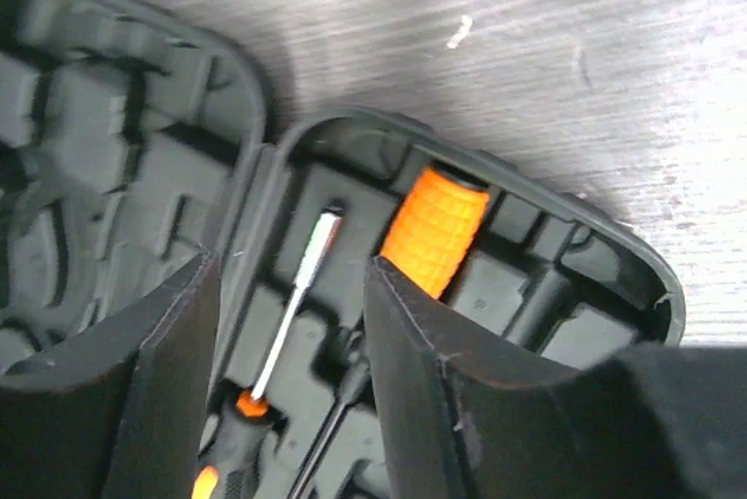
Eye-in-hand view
- Which way should the wrist shift in the image, left or right, to go from hovering above the large screwdriver @ (227, 484) to hovering above the orange-handled driver @ (436, 221)?
- Right.
- From this camera angle, which side of the large screwdriver @ (227, 484) should you search to find the orange-handled driver @ (436, 221): left or right?
- Right.
- Tearing strips off a print of this image starting at its top, which of the orange-handled driver @ (436, 221) or the large screwdriver @ (227, 484) is torn away first?
- The orange-handled driver.
- In image coordinates where y increases downward, which object has the bigger y value: the large screwdriver @ (227, 484) or the orange-handled driver @ (436, 221)?
- The large screwdriver.
- Suppose the photo fades out column by column, beginning on the left. Is the tool case @ (115, 150) gone before the middle of the picture?
- Yes.
